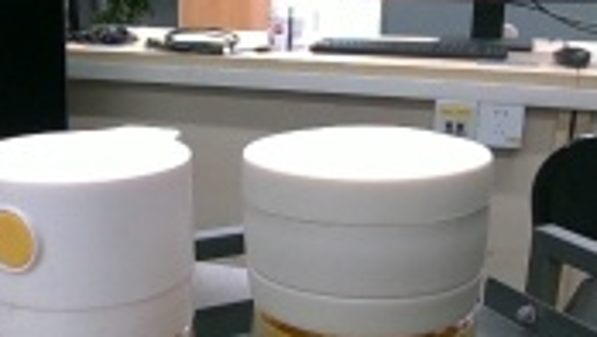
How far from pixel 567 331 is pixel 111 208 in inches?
11.38

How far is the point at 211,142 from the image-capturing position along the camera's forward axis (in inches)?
68.66

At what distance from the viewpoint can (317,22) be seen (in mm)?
1904

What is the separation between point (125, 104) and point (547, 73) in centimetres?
94.5

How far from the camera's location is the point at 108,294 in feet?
0.62

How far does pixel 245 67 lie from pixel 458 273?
59.67 inches

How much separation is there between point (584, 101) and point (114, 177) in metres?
1.42

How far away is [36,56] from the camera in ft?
4.87

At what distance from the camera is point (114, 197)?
184 mm

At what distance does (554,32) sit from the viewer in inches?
78.55

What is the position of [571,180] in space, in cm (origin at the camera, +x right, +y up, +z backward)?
(35.5, -1.7, -99.4)

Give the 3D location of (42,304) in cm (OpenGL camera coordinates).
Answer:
(-6.4, -3.4, -18.3)

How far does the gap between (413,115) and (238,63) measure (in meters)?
0.40

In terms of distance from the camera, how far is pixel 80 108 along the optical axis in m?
1.82

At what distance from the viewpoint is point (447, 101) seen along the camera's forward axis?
154.8 cm

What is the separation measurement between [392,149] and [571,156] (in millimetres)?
857

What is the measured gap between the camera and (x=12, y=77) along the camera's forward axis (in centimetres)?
149.6

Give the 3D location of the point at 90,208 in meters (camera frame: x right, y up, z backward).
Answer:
(-0.051, -0.010, -0.181)
